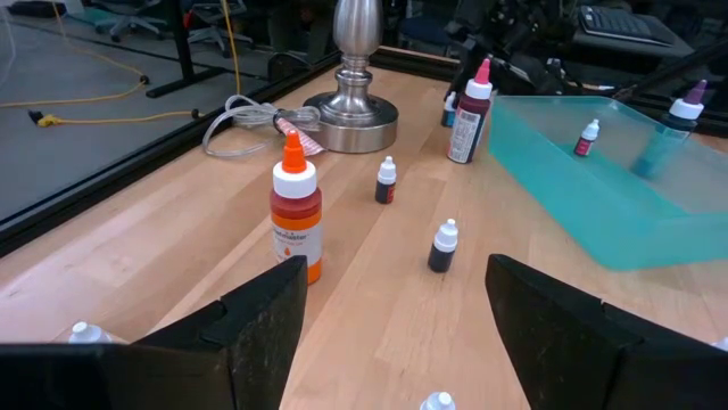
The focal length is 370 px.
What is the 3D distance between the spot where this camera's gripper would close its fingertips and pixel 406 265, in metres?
0.205

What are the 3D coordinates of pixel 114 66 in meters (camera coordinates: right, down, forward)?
(-2.207, -1.245, 3.180)

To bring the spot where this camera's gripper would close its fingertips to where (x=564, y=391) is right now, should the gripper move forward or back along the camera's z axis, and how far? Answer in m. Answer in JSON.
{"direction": "back", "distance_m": 0.038}

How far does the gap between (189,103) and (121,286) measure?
282.0 cm

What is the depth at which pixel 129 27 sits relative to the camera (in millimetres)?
3698

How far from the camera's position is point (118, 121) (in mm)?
2343

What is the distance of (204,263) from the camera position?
29.3 centimetres

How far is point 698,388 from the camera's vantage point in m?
0.046

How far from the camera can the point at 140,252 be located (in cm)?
29.7

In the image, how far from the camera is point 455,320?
0.270 metres

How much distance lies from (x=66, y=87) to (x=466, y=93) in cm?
342.0

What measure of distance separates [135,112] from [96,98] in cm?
38.8

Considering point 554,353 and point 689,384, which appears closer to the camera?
point 689,384

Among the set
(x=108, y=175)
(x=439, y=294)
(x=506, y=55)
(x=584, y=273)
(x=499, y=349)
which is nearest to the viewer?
(x=499, y=349)

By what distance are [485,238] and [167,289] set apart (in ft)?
0.891

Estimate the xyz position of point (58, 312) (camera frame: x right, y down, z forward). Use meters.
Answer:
(-0.210, 0.070, 0.247)

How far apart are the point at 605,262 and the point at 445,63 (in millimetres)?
565

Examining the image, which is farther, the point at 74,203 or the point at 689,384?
the point at 74,203

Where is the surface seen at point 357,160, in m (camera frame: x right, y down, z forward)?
(-0.011, -0.060, 0.446)

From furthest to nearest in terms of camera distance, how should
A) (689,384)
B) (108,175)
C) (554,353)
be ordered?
1. (108,175)
2. (554,353)
3. (689,384)

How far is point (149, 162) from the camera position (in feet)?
1.265

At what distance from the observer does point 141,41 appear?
3677 millimetres

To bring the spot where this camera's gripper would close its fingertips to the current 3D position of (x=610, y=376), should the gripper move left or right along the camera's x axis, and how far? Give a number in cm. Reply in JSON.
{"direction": "right", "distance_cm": 3.0}

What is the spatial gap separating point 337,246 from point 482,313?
5.16 inches

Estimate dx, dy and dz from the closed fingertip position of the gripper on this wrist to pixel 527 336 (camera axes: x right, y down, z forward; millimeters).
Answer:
(27, 10, -25)

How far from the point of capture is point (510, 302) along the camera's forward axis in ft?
0.302

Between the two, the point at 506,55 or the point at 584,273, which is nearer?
the point at 584,273
